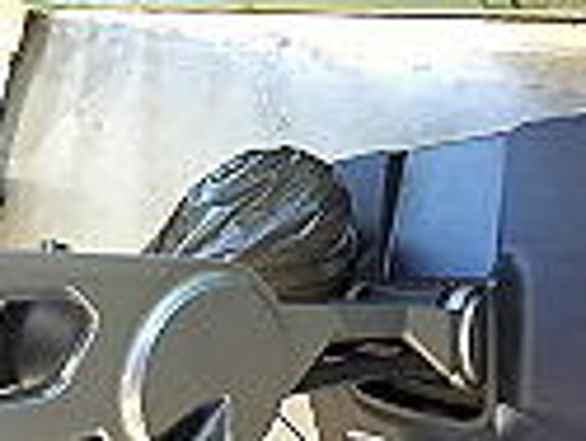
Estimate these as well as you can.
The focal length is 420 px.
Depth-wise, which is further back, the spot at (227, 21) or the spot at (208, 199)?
The spot at (227, 21), by depth.
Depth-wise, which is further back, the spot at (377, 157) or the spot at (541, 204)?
The spot at (377, 157), by depth.
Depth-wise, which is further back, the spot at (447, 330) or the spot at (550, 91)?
The spot at (550, 91), by depth.
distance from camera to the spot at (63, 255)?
Approximately 0.201 m.
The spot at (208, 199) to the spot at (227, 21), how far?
~1.211 m
